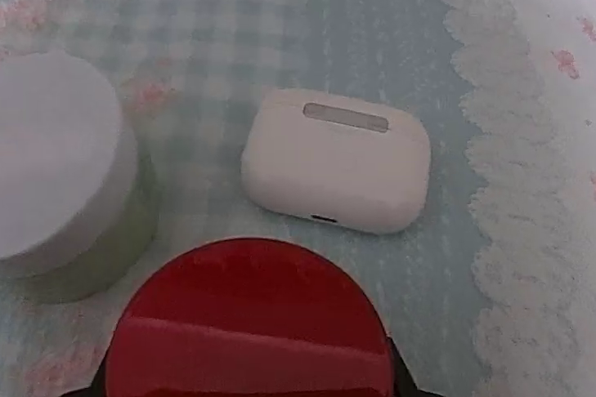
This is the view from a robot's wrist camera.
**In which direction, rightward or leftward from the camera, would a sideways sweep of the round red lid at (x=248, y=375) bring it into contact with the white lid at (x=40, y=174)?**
Leftward

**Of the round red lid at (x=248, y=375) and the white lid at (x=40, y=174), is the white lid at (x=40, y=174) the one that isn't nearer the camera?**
Yes

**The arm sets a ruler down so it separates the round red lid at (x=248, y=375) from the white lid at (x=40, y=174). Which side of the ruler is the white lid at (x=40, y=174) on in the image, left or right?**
Left

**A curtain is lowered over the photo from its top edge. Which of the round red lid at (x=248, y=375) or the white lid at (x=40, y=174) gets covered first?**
The white lid

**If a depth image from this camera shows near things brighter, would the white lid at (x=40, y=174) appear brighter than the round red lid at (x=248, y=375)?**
No

